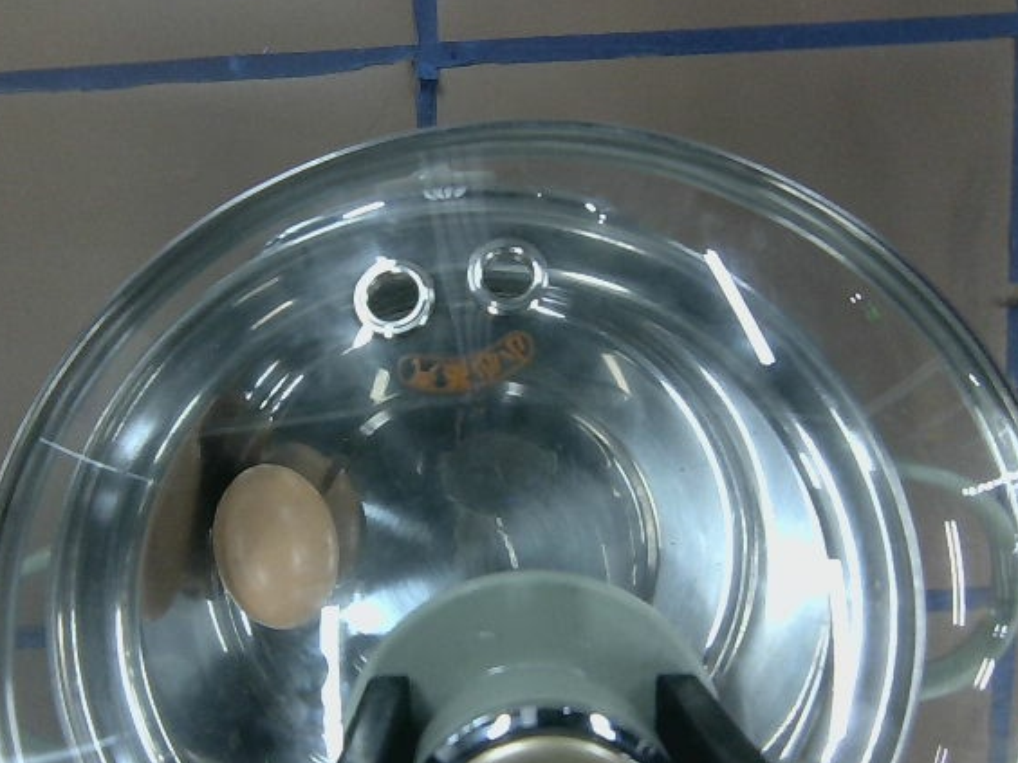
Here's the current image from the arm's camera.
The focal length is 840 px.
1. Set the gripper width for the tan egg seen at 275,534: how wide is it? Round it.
4 centimeters.
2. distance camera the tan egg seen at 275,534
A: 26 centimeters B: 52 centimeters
A: 26 centimeters
